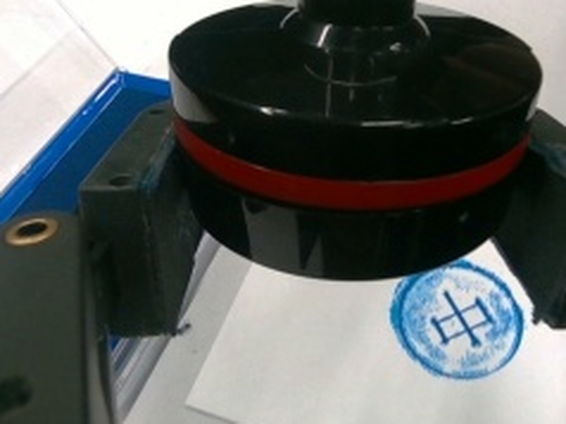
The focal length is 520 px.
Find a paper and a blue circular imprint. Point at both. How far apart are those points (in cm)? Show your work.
Paper: pixel (312, 377), depth ≈ 16.3 cm
Blue circular imprint: pixel (457, 313), depth ≈ 17.1 cm
Gap in the image plane ≈ 5.1 cm
Depth gap = 17.1 - 16.3 = 0.8 cm
Total distance = sqrt(gap in the image plane^2 + depth gap^2) = sqrt(5.1^2 + 0.8^2) = 5.2 cm
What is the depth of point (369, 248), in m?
0.07
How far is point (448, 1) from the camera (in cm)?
28.7
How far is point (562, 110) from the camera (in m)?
0.22
